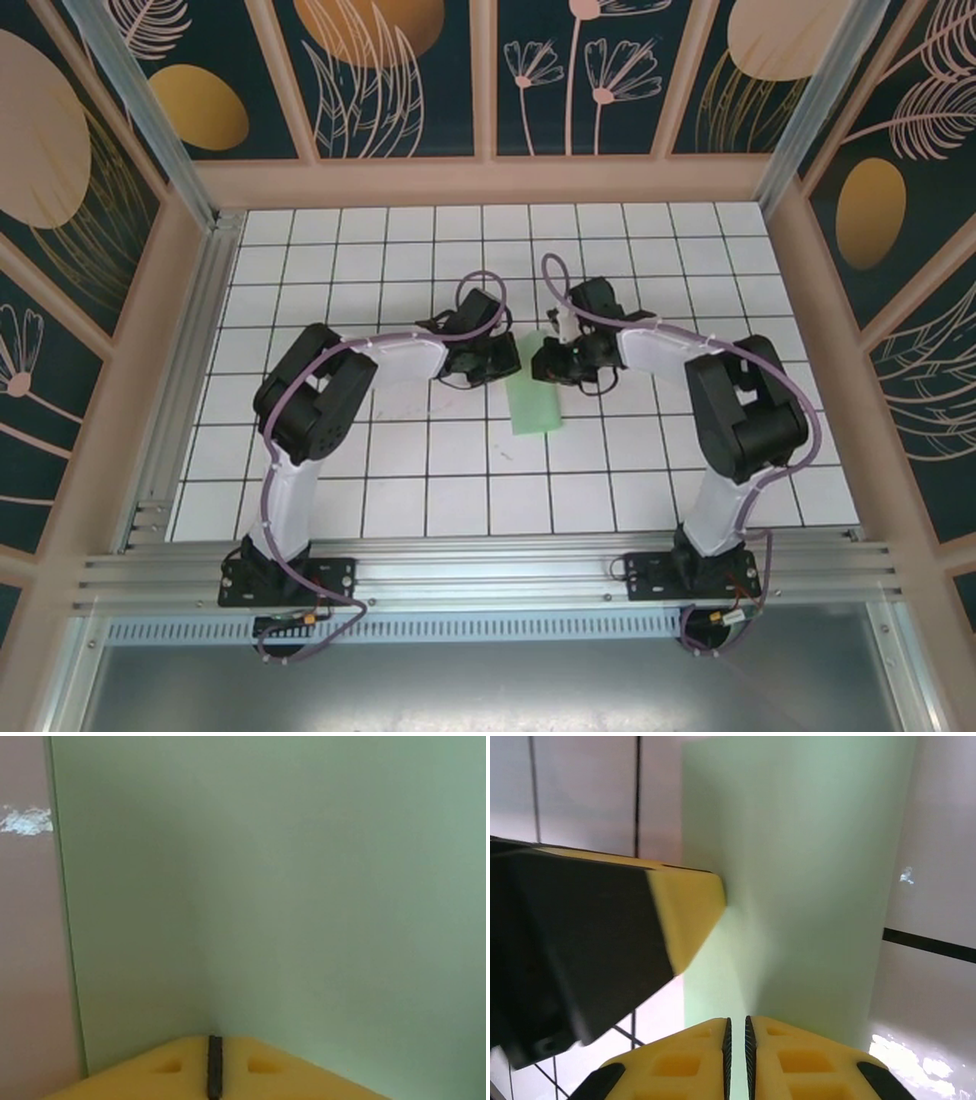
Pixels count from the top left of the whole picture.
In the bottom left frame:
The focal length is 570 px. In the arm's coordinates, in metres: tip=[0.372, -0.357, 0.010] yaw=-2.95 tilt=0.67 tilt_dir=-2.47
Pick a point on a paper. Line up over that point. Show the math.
Paper: at (324, 883)
Where the gripper would land: (208, 1058)
Gap right in the picture ~ 0.026 m
Gap up in the picture ~ 0.027 m
Picture right, in the arm's axes = (cos(yaw), sin(yaw)) = (cos(-2.95), sin(-2.95)) = (-0.982, -0.190)
Picture up, in the arm's axes = (-sin(yaw), cos(yaw)) = (0.190, -0.982)
Move = gap right * picture right + gap up * picture up = 0.026 * (-0.982, -0.190) + 0.027 * (0.190, -0.982) = (-0.020, -0.031) m
Target = tip + move = (0.372, -0.357) + (-0.020, -0.031) = (0.352, -0.388) m
Distance to move = sqrt((-0.020)**2 + (-0.031)**2) = 0.037 m
Lined up already (within 0.02 m)? 0.037 >= 0.02, so no
